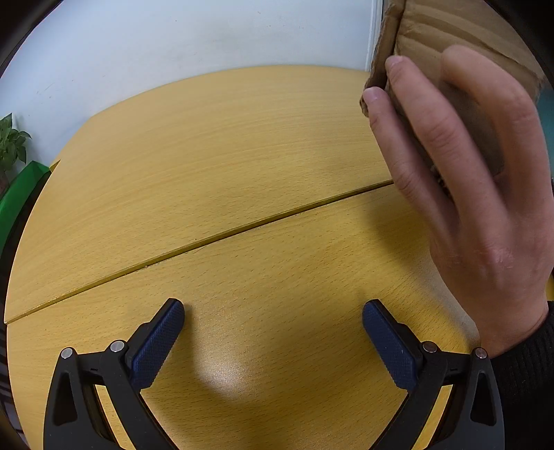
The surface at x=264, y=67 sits 61.2cm from the camera.
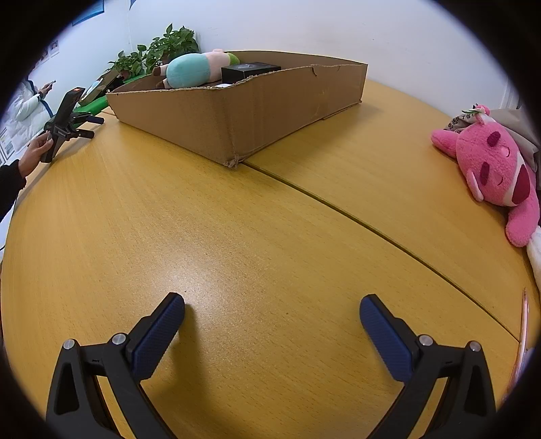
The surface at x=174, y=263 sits 12.6cm from the camera.
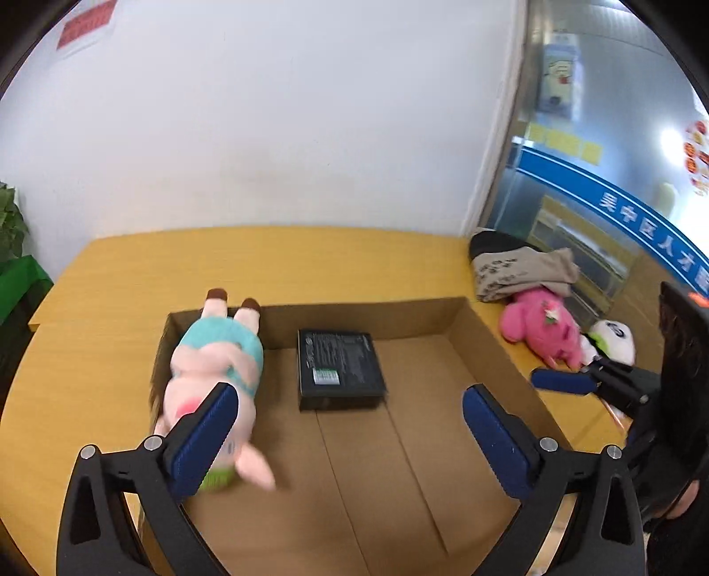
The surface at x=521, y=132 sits 70.8cm from the camera.
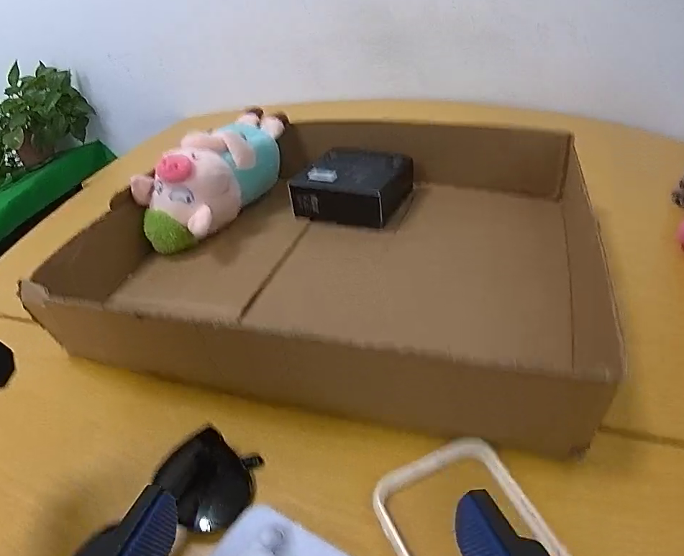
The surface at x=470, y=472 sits 22.1cm from the camera.
